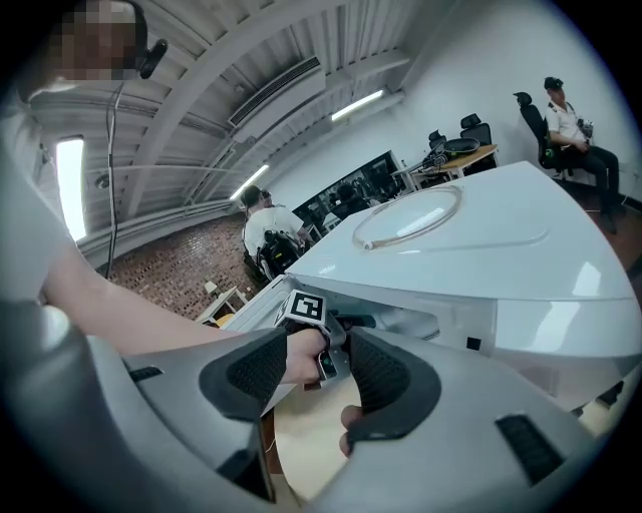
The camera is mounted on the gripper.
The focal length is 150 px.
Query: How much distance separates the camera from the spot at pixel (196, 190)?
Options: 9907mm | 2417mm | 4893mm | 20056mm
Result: 2417mm
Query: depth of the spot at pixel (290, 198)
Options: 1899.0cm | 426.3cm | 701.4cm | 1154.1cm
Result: 426.3cm
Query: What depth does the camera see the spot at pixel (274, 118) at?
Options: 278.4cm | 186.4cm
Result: 186.4cm
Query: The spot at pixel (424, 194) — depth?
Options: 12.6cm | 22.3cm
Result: 22.3cm
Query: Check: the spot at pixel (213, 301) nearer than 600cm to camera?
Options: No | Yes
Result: Yes
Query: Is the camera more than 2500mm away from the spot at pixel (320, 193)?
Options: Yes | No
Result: Yes
